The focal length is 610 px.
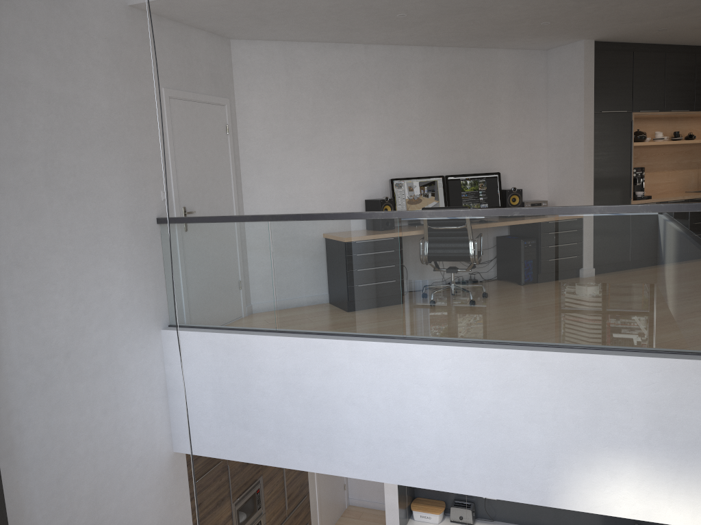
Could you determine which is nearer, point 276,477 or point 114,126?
point 114,126

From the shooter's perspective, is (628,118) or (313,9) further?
(628,118)

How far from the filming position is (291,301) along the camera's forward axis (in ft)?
14.9

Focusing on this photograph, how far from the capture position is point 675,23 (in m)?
6.20

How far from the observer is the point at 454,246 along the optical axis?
4.02 meters

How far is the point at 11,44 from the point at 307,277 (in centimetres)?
237

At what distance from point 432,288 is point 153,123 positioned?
2.57 metres

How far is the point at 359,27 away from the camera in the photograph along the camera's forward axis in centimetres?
563

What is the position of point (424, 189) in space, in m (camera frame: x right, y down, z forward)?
(0.81, -0.80, 6.70)

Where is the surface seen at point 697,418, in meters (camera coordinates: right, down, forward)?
(2.03, 0.91, 3.55)

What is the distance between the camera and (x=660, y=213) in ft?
11.6

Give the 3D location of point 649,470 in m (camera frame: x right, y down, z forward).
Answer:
(1.82, 1.27, 3.69)

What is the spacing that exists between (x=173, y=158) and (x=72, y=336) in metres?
1.71

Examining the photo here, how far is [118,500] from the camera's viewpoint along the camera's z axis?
4473 mm

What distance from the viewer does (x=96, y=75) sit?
426 centimetres

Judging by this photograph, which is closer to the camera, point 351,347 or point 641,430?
point 641,430

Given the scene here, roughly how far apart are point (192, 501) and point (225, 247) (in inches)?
91.6

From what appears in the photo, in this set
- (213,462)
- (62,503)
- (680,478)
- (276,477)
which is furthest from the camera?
(276,477)

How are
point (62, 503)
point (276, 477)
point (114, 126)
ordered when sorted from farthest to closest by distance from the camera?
point (276, 477), point (114, 126), point (62, 503)

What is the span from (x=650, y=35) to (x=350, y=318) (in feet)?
16.5

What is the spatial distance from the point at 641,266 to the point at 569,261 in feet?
1.32

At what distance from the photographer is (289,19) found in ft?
17.1

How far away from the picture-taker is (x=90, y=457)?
4220 millimetres
